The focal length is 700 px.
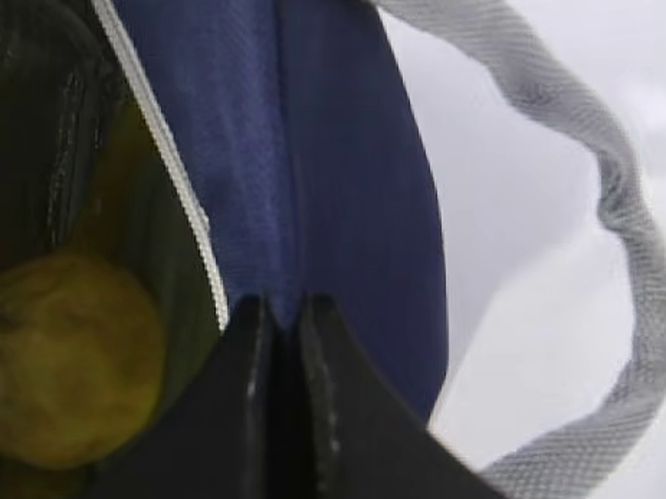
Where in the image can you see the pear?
(43, 373)

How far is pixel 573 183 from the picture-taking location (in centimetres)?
29.5

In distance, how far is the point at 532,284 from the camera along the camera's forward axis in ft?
0.958

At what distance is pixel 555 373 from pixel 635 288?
0.045 metres

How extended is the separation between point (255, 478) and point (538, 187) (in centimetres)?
24.8

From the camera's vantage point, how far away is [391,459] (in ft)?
0.246

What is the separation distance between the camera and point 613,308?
28.7cm

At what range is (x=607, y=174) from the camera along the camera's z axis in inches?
11.56

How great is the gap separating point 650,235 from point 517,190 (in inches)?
2.07

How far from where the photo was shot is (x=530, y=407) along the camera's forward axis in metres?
0.286

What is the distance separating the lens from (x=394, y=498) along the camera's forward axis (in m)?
0.068

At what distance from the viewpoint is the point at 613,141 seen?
0.292 m

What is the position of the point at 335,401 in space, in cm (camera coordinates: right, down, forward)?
(0.0, 1.8, 8.6)

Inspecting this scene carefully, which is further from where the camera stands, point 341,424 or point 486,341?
point 486,341

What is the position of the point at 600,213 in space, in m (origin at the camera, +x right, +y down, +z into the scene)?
(0.107, -0.015, 0.292)

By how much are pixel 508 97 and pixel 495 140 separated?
1.9cm

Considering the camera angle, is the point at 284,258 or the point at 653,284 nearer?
the point at 284,258

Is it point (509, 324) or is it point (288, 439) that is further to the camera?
point (509, 324)
